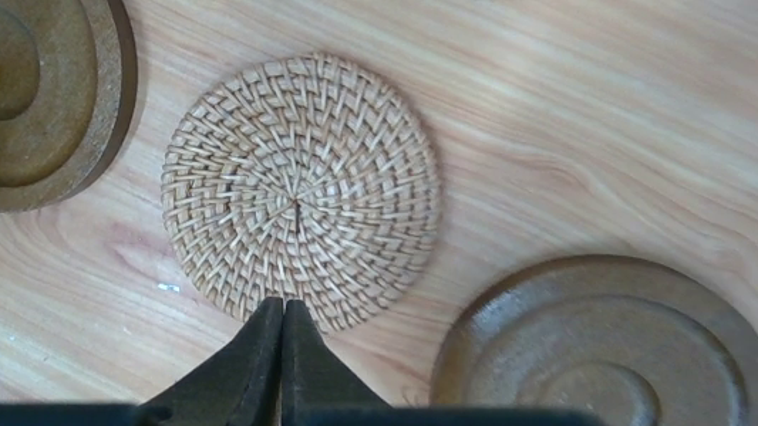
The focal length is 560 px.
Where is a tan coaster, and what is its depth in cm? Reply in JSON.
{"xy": [299, 190], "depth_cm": 19.1}
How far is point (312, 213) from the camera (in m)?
0.192
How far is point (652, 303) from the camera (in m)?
0.174
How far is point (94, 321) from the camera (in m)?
0.228
